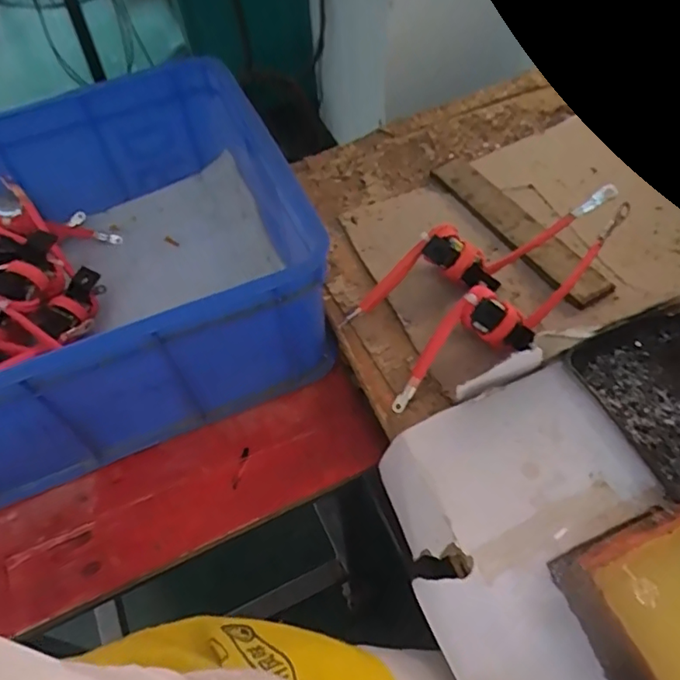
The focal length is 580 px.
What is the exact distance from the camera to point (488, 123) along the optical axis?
2.888 ft

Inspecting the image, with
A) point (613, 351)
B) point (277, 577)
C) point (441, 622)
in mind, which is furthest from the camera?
point (277, 577)

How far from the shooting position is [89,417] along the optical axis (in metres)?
0.59

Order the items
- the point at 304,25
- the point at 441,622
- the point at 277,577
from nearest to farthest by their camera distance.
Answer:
the point at 441,622, the point at 277,577, the point at 304,25

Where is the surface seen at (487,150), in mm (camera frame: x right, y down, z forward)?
(220, -283, 859)

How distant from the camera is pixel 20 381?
0.50 m

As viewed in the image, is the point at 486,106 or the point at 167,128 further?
the point at 486,106

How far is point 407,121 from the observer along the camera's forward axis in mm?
886

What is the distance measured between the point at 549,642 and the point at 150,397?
435 mm

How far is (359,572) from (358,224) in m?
0.70

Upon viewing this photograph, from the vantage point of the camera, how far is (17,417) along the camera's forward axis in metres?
0.54

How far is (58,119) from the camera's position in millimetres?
735

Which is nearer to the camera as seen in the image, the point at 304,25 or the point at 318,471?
the point at 318,471

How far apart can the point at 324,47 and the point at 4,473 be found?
4.652 feet

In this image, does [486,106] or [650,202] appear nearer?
[650,202]

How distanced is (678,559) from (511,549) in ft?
0.42

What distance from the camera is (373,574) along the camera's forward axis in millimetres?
1124

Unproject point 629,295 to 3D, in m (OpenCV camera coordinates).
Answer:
(0.338, -0.052, 0.674)

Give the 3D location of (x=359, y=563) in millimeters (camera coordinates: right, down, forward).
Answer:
(37, 434, 1123)

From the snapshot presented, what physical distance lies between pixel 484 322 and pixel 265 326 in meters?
0.23

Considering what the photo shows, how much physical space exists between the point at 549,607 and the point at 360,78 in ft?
5.04

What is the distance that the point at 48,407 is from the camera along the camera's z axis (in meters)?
0.55

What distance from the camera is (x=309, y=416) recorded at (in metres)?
0.67
